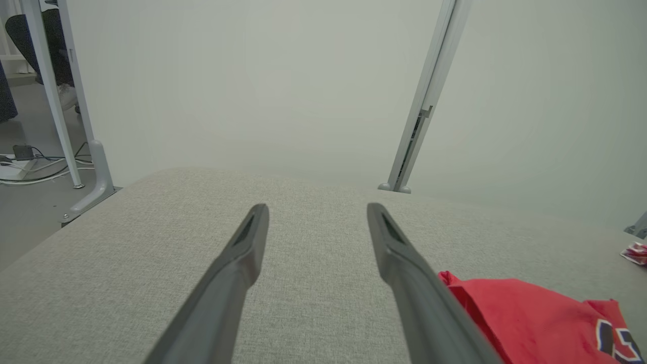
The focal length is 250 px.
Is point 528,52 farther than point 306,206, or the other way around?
point 528,52

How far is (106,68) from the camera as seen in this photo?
0.682 metres

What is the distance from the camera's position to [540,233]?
41.7 cm

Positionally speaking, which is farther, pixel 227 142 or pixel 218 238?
pixel 227 142

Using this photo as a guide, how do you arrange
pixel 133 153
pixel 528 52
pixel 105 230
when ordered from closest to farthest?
1. pixel 105 230
2. pixel 528 52
3. pixel 133 153

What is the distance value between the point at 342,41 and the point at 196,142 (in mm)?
544

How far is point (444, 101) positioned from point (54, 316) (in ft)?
2.846

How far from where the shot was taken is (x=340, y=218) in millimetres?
359

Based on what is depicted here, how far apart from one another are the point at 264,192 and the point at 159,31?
1.978 ft

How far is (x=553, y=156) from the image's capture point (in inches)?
31.36

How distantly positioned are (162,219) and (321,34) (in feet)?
1.984

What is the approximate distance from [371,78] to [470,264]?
0.578m

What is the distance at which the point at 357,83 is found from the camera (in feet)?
2.336

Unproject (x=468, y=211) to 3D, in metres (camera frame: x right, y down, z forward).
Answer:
(0.268, 0.037, 0.465)

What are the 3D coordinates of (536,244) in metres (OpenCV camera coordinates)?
(0.326, 0.084, 0.377)

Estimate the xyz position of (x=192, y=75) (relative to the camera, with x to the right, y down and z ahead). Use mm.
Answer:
(-385, -335, 703)

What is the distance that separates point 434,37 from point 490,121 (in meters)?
0.304

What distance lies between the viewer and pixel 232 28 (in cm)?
64.6

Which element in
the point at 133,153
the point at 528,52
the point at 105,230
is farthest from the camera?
the point at 133,153

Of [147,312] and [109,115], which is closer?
[147,312]

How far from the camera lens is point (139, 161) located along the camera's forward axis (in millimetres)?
839

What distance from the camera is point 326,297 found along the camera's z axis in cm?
23.2

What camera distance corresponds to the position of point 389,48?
2.200 ft
